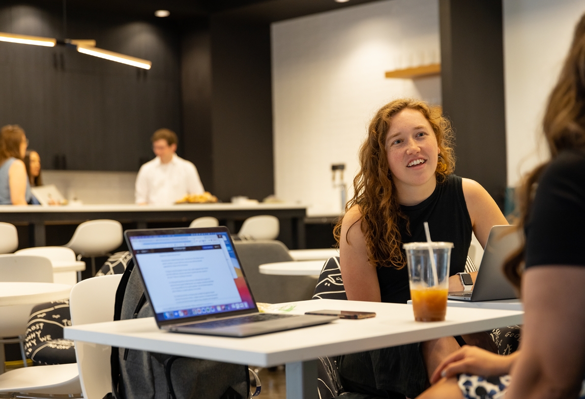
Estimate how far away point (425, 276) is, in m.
1.281
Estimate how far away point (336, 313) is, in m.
1.371
